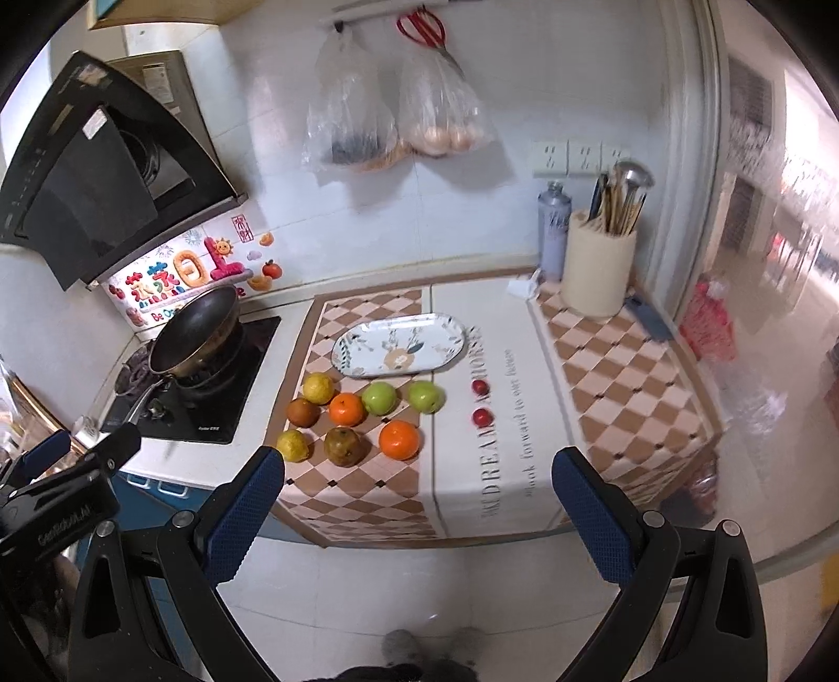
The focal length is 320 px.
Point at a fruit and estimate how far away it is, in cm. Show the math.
Location: (362, 414)
Edge pixels: (327, 409), (365, 409)
Apparent size = 365 - 327 = 38 px
Real size ≈ 6.7 cm
Distance from the camera = focal length × real size / apparent size = 320 × 6.7 / 38 = 56.4 cm
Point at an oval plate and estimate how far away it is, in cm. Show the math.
Location: (399, 343)
Edge pixels: (331, 355), (466, 337)
Apparent size = √((466 - 331)² + (355 - 337)²) = 136 px
Real size ≈ 28.4 cm
Distance from the camera = focal length × real size / apparent size = 320 × 28.4 / 136 = 66.8 cm
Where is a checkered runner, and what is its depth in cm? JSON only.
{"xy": [362, 503], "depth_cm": 49.4}
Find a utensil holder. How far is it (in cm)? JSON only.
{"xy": [598, 273], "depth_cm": 56.0}
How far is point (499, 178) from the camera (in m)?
0.645
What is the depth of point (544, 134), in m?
0.552
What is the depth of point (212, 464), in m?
0.555
